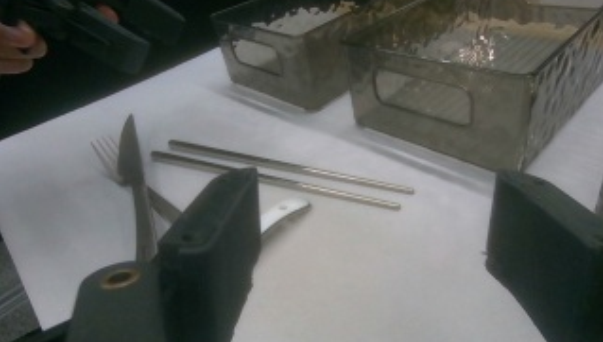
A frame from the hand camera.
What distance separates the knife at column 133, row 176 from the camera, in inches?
Around 14.0 inches
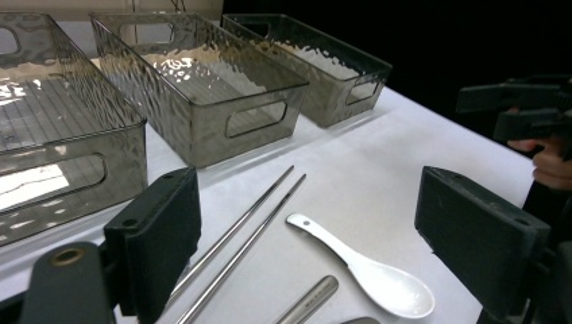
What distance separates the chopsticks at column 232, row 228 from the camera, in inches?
Around 10.1 inches
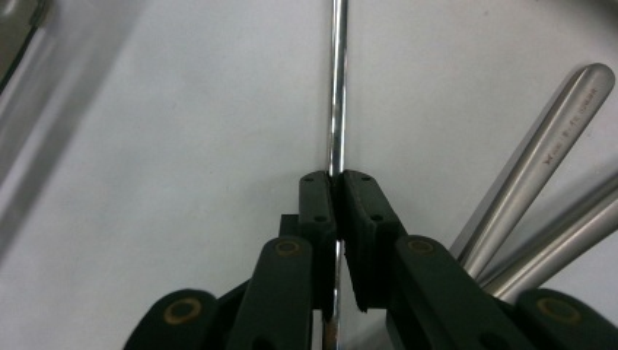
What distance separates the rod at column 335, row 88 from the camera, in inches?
Around 4.2 inches
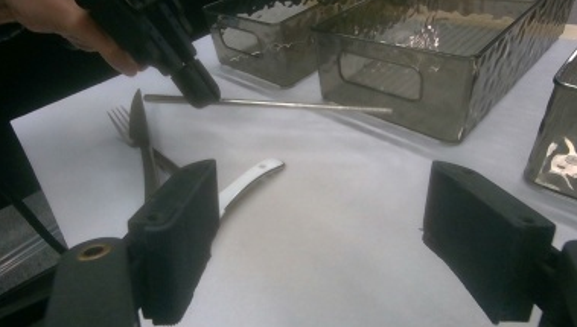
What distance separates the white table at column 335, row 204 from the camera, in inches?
Around 9.6 inches
